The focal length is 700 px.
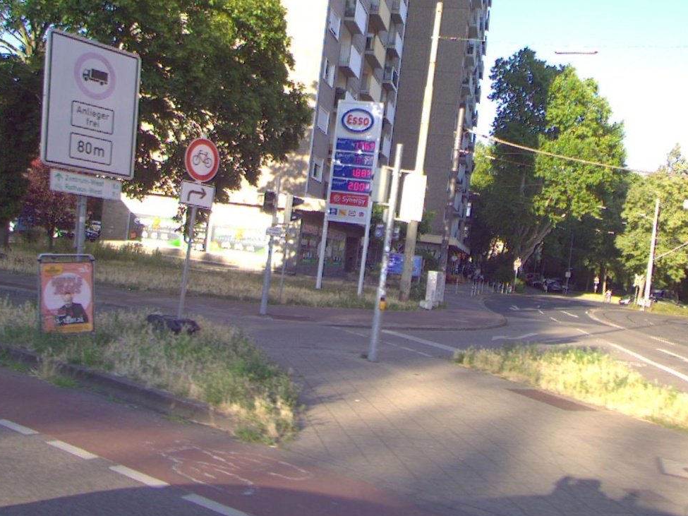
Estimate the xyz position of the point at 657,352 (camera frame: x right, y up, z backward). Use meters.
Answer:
(9.49, -2.77, -21.02)

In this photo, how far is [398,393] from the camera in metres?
8.90

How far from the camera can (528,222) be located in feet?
246

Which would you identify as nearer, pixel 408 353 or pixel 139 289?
pixel 408 353

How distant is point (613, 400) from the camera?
9.99 meters

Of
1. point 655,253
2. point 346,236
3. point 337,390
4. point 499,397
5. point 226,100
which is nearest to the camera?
point 337,390

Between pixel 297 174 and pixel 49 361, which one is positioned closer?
pixel 49 361

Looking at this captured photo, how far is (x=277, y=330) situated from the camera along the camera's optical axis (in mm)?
15422

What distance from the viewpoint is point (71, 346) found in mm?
8097

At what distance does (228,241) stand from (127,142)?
1231 inches

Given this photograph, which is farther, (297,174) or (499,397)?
(297,174)

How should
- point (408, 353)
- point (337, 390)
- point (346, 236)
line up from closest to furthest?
point (337, 390), point (408, 353), point (346, 236)

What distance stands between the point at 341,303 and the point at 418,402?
1355 centimetres

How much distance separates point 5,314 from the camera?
9.63m

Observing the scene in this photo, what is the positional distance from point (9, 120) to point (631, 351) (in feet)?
64.2

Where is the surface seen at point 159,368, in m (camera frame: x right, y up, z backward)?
(-2.02, -1.16, -7.61)

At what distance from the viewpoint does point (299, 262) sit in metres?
39.7

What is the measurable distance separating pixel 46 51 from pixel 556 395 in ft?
27.2

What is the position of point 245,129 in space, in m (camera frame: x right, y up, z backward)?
(-2.51, 3.17, -17.91)

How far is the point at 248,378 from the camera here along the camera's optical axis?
7503mm

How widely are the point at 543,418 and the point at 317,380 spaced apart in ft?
9.49

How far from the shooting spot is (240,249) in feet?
131

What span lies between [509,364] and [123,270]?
14.6m
